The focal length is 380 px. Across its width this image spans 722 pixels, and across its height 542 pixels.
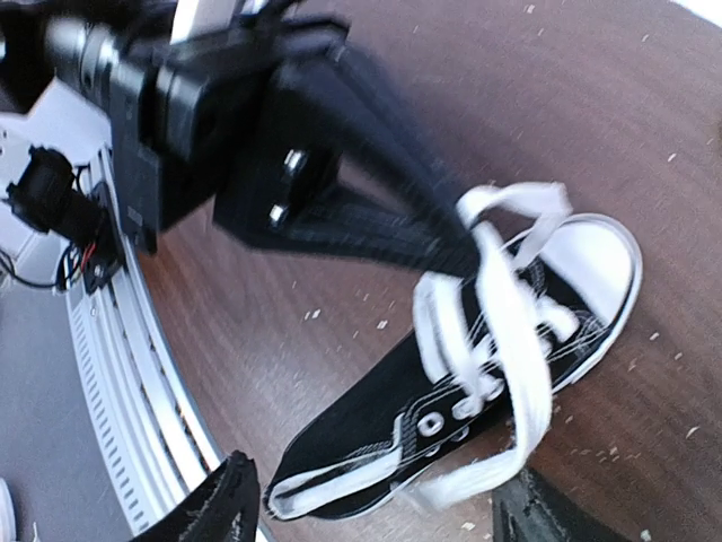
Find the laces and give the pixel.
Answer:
(508, 338)

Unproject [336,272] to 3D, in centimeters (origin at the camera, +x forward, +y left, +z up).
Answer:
(28.3, 2.2, -0.3)

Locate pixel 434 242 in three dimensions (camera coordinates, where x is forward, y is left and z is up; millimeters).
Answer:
(117, -21, 8)

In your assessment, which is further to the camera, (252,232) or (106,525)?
(106,525)

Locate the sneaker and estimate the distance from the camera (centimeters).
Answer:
(372, 424), 19.2 centimeters

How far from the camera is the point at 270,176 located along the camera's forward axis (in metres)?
0.11

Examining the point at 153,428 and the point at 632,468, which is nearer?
the point at 632,468

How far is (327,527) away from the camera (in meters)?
0.21

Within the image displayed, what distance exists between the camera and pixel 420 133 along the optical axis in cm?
11.2

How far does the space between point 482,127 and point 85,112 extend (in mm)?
600

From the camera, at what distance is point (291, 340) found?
271 millimetres

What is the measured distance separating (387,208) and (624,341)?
179 millimetres

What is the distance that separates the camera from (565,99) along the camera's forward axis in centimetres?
28.5

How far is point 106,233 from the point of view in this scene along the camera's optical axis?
0.40m

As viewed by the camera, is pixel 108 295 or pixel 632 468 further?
pixel 108 295

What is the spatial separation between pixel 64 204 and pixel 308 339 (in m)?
0.34

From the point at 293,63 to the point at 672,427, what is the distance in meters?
0.26

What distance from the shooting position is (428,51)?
363 mm

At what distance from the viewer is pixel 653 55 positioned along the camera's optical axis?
0.28 m
